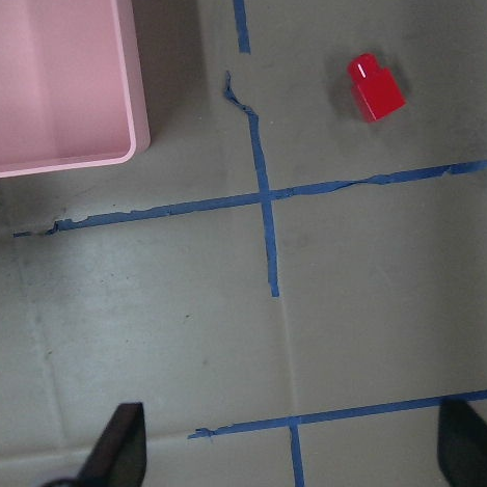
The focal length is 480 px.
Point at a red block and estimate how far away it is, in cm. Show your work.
Position in the image: (377, 92)
Opposite edges: (358, 56), (387, 115)
Size in the image = sqrt((387 - 358)^2 + (115 - 56)^2) = 66 px
Physical size ≈ 5.8 cm
Distance from the camera = focal length * physical size / size in the image = 480 * 5.8 / 66 = 42.2 cm
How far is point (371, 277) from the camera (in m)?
0.486
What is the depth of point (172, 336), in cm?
49.5
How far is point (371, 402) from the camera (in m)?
0.510
